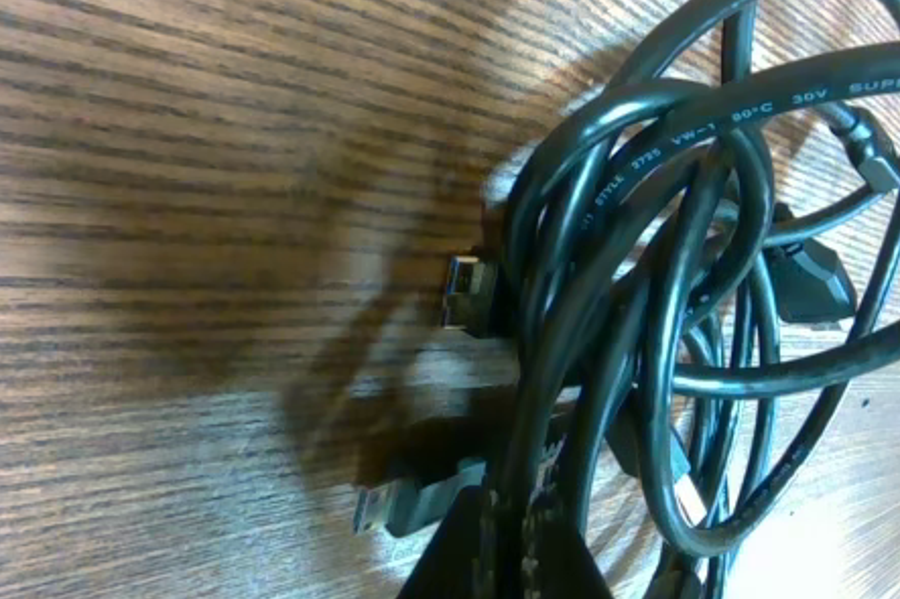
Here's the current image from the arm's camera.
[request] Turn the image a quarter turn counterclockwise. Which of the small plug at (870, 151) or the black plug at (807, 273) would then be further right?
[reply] The black plug.
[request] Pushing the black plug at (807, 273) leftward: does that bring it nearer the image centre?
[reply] Yes.
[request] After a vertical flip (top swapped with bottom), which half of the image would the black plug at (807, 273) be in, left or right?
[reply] Right.
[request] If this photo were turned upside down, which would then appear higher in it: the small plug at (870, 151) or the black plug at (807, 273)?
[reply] The black plug.
